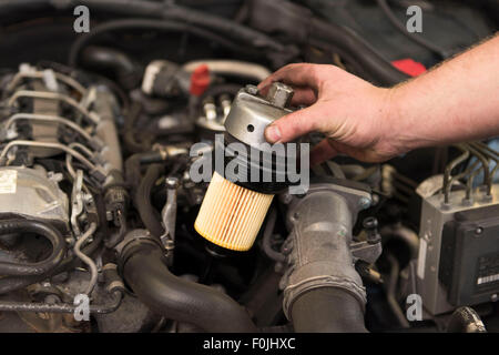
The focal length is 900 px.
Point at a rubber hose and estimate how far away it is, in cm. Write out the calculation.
Location: (180, 293)
Endpoints: (122, 261), (255, 331)
Size in pixels = √((255 − 122)² + (331 − 261)²) = 150 px
Physical size ≈ 14.4 cm
Depth = focal length × physical size ÷ size in pixels = 900 × 14.4 ÷ 150 = 86.4 cm
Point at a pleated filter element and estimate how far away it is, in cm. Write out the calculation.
Location: (232, 214)
Endpoints: (194, 225), (271, 202)
Size in pixels = √((271 − 194)² + (225 − 202)²) = 80 px
Physical size ≈ 8.0 cm
Depth = focal length × physical size ÷ size in pixels = 900 × 8.0 ÷ 80 = 90.0 cm
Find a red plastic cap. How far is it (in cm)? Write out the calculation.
Location: (409, 67)
Endpoints: (391, 62), (425, 70)
Size in pixels = √((425 − 391)² + (70 − 62)²) = 35 px
Physical size ≈ 4.4 cm
Depth = focal length × physical size ÷ size in pixels = 900 × 4.4 ÷ 35 = 113.1 cm
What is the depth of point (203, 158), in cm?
97.9
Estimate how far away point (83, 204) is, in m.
0.951
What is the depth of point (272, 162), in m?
0.870
